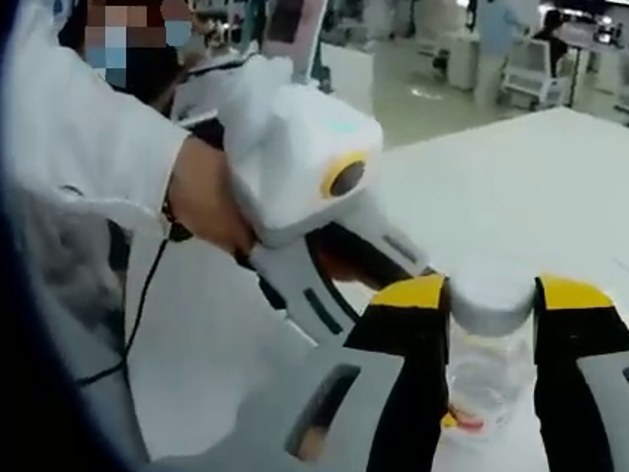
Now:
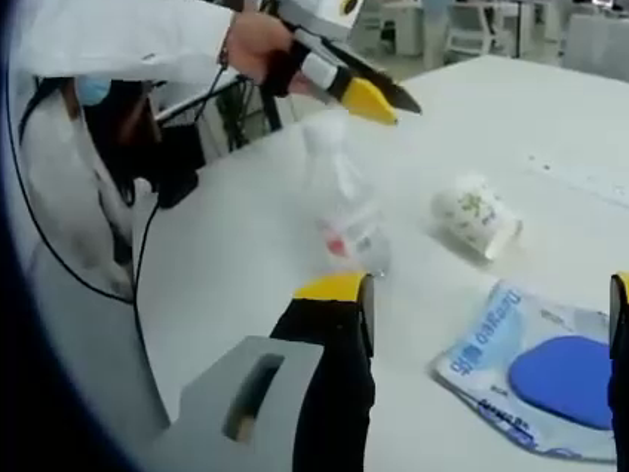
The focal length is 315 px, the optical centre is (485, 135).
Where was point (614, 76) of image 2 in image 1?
out of view
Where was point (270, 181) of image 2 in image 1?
hidden
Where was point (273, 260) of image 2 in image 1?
hidden
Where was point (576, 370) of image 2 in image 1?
out of view
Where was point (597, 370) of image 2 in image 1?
out of view
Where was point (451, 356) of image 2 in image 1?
out of view
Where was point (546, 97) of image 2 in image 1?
out of view
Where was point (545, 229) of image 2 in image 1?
out of view
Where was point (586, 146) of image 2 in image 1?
out of view
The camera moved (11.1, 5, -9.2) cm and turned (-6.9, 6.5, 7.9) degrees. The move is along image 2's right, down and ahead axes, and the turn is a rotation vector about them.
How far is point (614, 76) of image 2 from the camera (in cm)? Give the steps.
In image 1: out of view, so can't triangulate
Depth: about 109.8 cm
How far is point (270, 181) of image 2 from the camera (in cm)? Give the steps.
In image 1: hidden, so can't triangulate
Depth: about 41.2 cm
